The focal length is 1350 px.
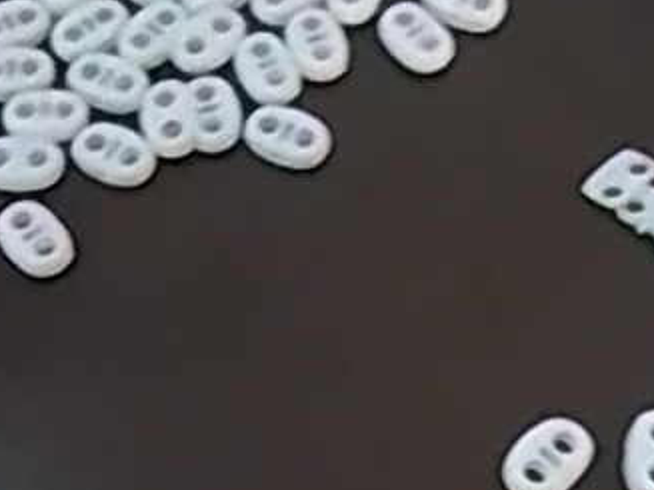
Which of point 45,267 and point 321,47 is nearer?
point 45,267

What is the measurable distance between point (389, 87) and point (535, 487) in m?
0.119

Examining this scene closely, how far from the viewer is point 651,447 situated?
0.319 m

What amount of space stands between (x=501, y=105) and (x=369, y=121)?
3.5 centimetres

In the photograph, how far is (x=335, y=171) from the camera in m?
0.359

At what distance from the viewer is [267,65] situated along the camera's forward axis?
1.219 feet

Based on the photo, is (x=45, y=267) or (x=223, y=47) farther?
(x=223, y=47)

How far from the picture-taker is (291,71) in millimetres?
370

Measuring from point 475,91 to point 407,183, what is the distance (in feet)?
0.111

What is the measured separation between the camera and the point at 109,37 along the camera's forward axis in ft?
1.229

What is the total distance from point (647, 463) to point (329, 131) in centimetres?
11.8

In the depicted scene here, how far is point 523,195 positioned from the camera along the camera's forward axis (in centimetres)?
35.8

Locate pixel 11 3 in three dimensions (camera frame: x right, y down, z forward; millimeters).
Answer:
(-89, -68, 379)

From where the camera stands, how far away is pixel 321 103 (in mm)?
369

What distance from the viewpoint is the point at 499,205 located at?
1.171 ft

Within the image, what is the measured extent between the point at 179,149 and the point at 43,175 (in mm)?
37

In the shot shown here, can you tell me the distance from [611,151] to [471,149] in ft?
0.117

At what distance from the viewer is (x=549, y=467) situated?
1.037 feet

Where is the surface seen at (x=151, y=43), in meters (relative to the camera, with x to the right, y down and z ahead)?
(-0.049, -0.055, 0.374)

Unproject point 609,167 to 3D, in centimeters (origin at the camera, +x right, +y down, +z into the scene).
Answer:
(7.2, -2.0, 35.9)
